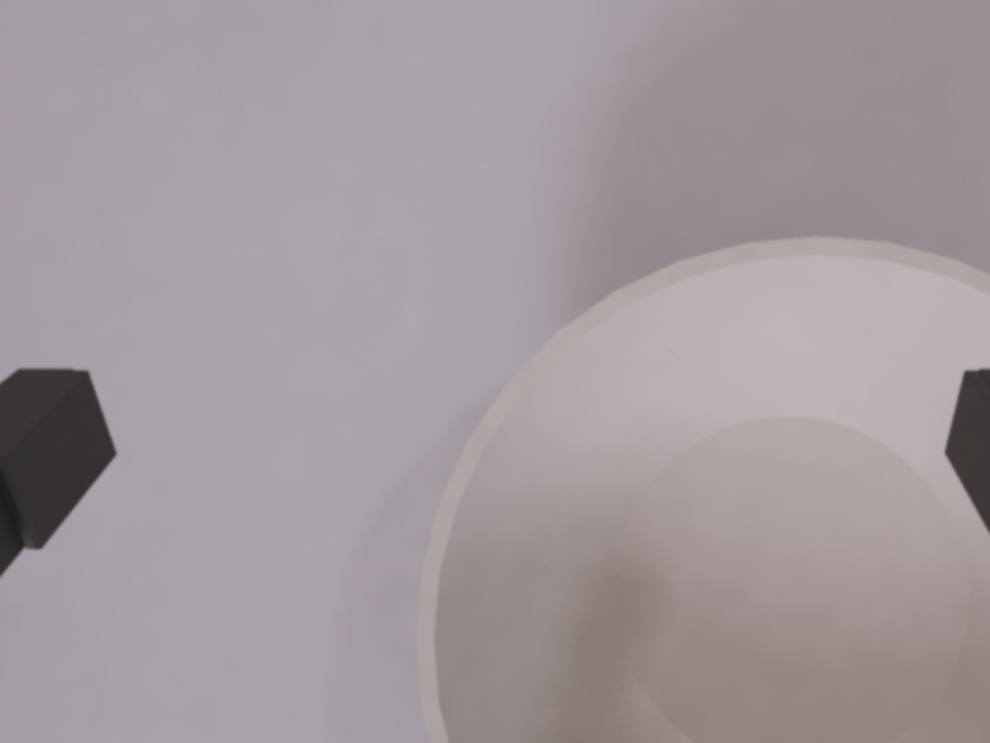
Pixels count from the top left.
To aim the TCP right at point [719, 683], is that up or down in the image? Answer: Down.
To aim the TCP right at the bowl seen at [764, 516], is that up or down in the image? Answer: Down.
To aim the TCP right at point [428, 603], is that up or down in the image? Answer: Down.
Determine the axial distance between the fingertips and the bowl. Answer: 4.6 cm.
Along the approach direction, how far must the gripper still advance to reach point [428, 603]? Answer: 1.7 cm.
